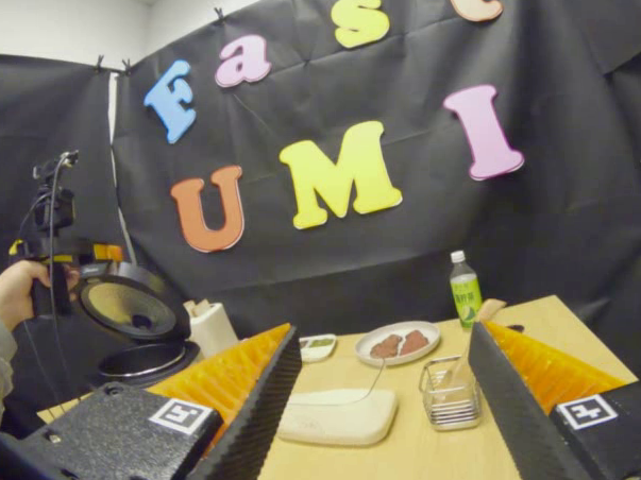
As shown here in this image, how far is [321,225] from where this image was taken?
1065mm

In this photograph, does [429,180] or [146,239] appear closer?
[429,180]

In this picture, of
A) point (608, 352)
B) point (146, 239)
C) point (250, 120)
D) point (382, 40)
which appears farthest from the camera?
point (146, 239)

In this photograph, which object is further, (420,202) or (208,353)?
(420,202)

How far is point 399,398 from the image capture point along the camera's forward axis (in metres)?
0.54

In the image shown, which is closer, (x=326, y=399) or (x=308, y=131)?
(x=326, y=399)

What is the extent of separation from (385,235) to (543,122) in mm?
613

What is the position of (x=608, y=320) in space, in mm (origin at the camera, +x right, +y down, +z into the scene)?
(899, 344, 801)

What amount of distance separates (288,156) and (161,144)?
0.58m

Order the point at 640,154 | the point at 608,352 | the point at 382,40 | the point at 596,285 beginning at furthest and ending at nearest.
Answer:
the point at 382,40 → the point at 596,285 → the point at 640,154 → the point at 608,352

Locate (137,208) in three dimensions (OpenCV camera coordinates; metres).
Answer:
(-0.743, -0.113, 1.247)

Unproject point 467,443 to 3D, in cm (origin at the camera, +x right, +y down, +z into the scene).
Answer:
(17.8, 32.8, 36.3)

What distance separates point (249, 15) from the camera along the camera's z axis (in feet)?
3.46

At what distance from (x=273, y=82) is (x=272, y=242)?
61.3 centimetres

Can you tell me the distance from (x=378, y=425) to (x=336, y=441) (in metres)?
0.07

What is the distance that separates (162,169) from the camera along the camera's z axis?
4.039ft

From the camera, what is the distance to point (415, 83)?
91.7 centimetres

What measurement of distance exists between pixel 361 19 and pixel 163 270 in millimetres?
1257

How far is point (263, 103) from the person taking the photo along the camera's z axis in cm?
108.4

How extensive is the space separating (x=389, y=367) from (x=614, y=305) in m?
0.78

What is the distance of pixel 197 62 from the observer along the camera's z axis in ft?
3.77

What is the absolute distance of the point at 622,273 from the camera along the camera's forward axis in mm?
753

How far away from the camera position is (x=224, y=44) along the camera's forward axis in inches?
43.56
